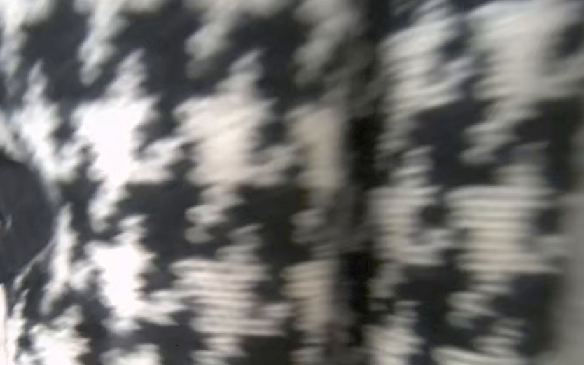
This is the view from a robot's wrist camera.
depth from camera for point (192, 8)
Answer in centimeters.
10.0 cm.

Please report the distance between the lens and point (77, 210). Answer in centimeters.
10.7 cm.

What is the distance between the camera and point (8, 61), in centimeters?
10.9 cm.

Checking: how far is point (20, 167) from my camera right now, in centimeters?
11.3 cm.

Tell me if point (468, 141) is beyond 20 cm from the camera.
No.

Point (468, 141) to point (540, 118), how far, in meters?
0.013 m.

